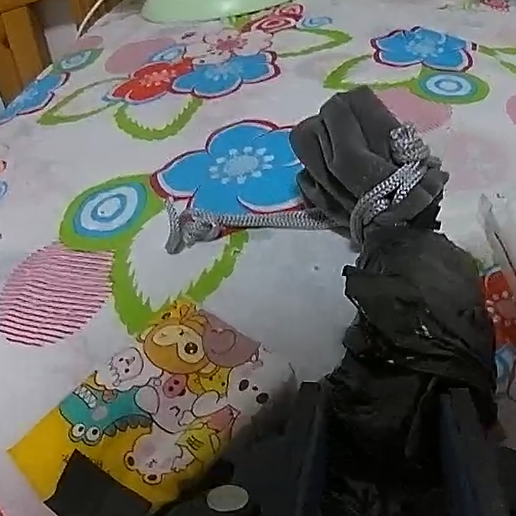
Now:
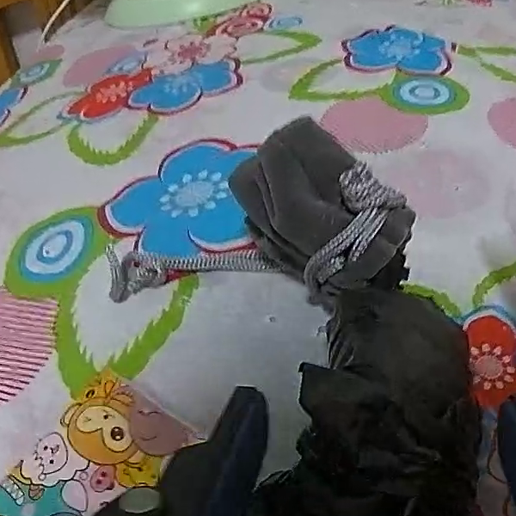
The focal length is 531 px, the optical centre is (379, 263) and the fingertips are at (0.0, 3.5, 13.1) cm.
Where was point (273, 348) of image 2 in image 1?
[317, 292]
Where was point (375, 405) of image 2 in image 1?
[409, 302]
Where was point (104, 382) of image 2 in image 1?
[179, 306]
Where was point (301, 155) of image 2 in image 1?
[357, 111]
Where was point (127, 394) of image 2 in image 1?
[202, 315]
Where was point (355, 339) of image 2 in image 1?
[388, 261]
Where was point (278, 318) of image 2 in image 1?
[321, 267]
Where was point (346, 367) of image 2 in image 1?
[384, 275]
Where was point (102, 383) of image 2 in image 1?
[178, 307]
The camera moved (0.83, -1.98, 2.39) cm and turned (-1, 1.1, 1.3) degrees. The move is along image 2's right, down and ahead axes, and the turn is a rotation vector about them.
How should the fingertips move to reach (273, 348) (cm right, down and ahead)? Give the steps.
Match in image 1: (317, 292)
Lens distortion: small
Without the rotation = (317, 292) rotated by (1, -1.1, -1.3) degrees = (307, 284)
Disparity in y = 284 - 348 = -64 px
Pixels from centre = 284 - 263 = 21 px
Depth = (focal length * move down - pixels from centre * move ahead) / disparity = (531 * (-1.98) - 21 * 2.39) / (-64) = (-1051.38 - 50.19) / (-64) = -1101.57 / (-64) = 17.2 cm
Right of the camera = (x - centre x) * depth / focal length = (273 - 379) * 17.2 / 531 = -3.4 cm
Down from the camera = (y - centre y) * depth / focal length = (348 - 263) * 17.2 / 531 = 2.8 cm
From the fingertips = (right, down, depth) - fingertips = (-3.4, 2.8, 17.2) - (0.0, 3.5, 13.1) = (-3.4, -0.7, 4.1) cm
Between the fingers? no
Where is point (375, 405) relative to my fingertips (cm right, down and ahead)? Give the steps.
Match in image 1: (409, 302)
Lens distortion: small
Without the rotation = (409, 302) rotated by (1, -1.1, -1.3) degrees = (400, 292)
Disparity in y = 292 - 405 = -113 px
Pixels from centre = 292 - 263 = 29 px
Depth = (focal length * move down - pixels from centre * move ahead) / disparity = (531 * (-1.98) - 29 * 2.39) / (-113) = (-1051.38 - 69.31) / (-113) = -1120.69 / (-113) = 9.9 cm
Right of the camera = (x - centre x) * depth / focal length = (375 - 379) * 9.9 / 531 = -0.1 cm
Down from the camera = (y - centre y) * depth / focal length = (405 - 263) * 9.9 / 531 = 2.6 cm
From the fingertips = (right, down, depth) - fingertips = (-0.1, 2.6, 9.9) - (0.0, 3.5, 13.1) = (-0.1, -0.9, -3.2) cm
Between the fingers? maybe
